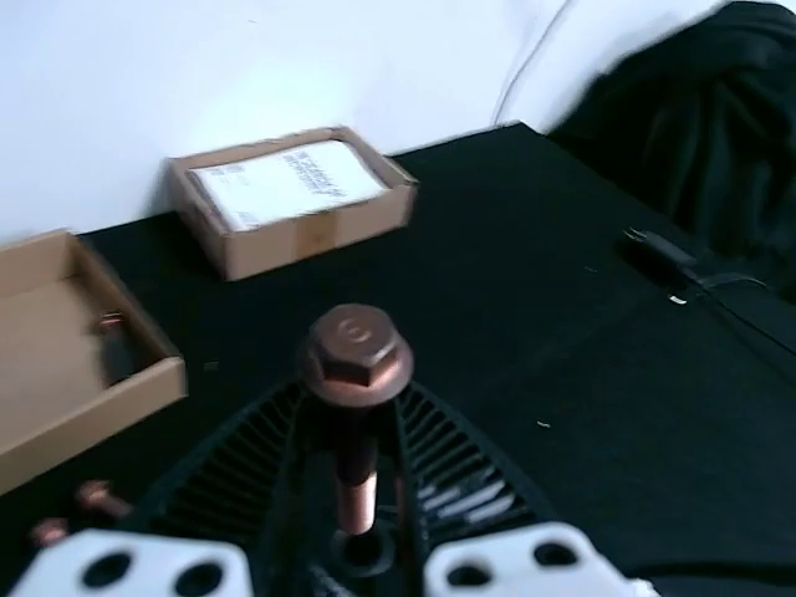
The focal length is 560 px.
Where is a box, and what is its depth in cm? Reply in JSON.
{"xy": [244, 254], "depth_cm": 45.0}
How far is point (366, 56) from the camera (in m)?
0.534
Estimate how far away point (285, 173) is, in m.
0.516
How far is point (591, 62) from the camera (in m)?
0.770
